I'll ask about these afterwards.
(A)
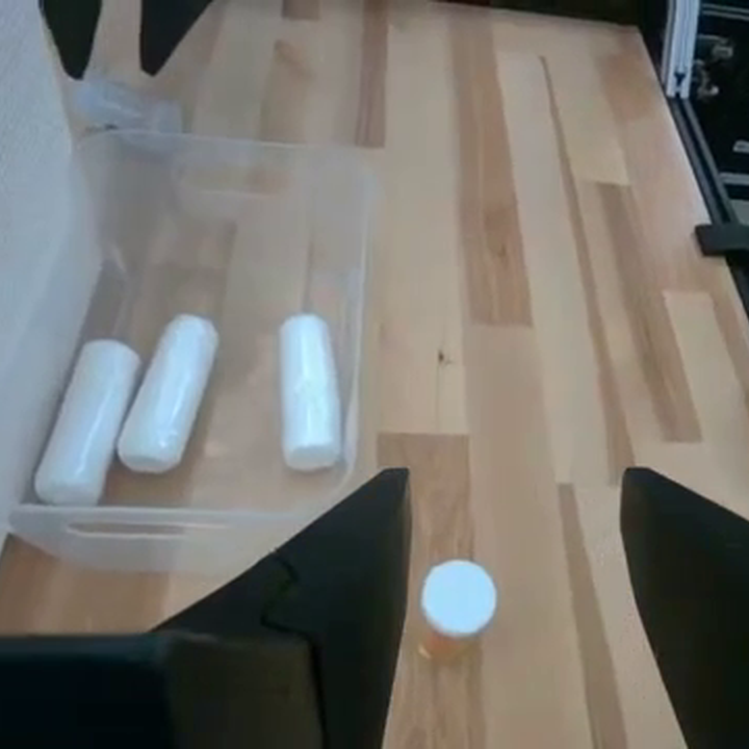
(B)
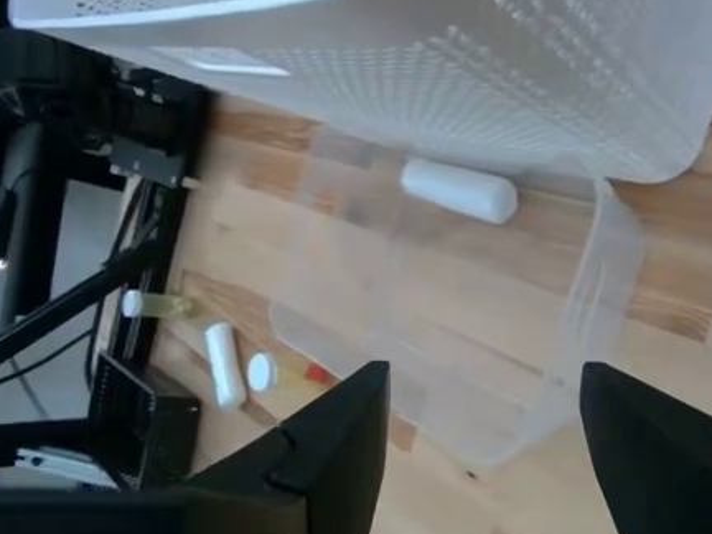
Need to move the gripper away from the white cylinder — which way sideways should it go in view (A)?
right

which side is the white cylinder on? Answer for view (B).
right

